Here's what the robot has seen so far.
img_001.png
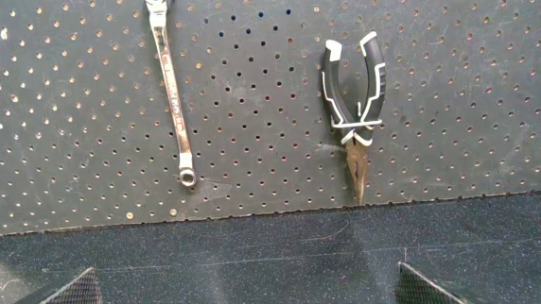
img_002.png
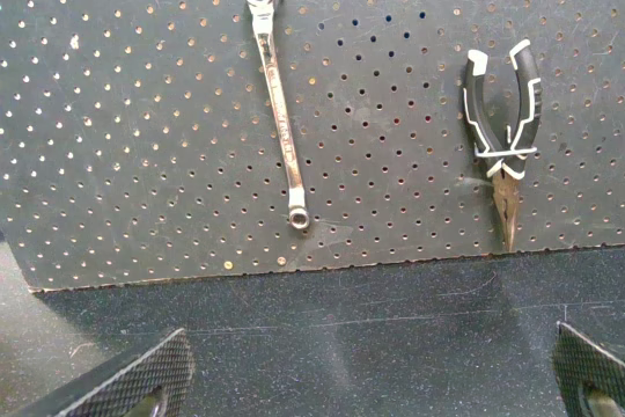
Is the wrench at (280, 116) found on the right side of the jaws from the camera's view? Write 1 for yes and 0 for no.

0

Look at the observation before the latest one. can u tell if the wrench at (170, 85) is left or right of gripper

left

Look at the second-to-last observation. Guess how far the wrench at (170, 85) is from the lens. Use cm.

29.3

